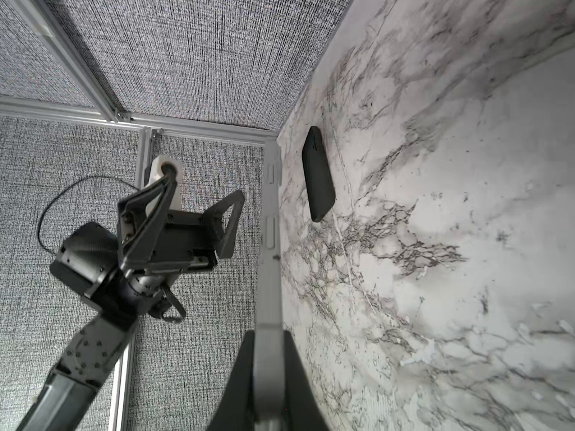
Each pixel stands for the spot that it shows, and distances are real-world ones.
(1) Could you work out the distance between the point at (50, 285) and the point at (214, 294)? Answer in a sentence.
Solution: The 3D distance between the point at (50, 285) and the point at (214, 294) comes to 41.4 centimetres.
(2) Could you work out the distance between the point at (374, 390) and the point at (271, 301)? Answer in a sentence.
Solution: The 3D distance between the point at (374, 390) and the point at (271, 301) comes to 24.7 centimetres.
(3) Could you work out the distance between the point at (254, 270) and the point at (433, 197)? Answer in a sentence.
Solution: The 3D distance between the point at (254, 270) and the point at (433, 197) comes to 61.3 centimetres.
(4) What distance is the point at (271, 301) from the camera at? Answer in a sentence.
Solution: The point at (271, 301) sits 8.2 centimetres from the camera.
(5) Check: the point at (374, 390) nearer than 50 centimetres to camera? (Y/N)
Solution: Y.
